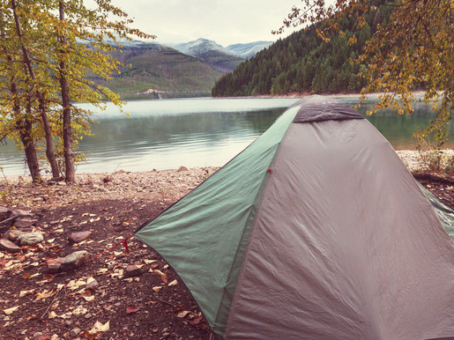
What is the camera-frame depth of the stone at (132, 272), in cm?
389.5
